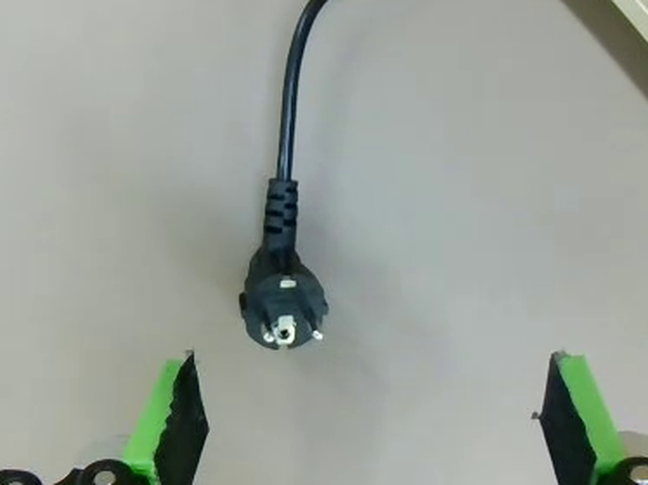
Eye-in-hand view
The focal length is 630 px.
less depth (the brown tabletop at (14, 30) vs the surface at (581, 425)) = The surface at (581, 425)
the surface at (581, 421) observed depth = 0.107 metres
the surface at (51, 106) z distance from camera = 0.269 metres
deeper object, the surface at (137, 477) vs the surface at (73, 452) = The surface at (73, 452)
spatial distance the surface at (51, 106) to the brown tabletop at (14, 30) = 0.044 metres
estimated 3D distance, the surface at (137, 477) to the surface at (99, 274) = 0.191 metres
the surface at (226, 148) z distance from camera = 0.281 metres
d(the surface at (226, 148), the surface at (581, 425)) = 0.212 metres
